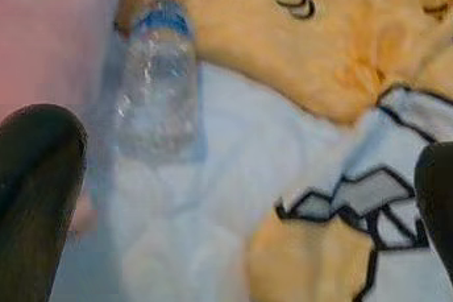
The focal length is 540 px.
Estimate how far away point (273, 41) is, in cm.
48.8
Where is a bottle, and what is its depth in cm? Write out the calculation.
Location: (157, 100)
Edge pixels: (123, 77), (196, 77)
Apparent size = 196 − 123 = 73 px
Physical size ≈ 6.3 cm
Distance from the camera = focal length × physical size / apparent size = 540 × 6.3 / 73 = 46.6 cm
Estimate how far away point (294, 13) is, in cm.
53.0
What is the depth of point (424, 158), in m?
0.102
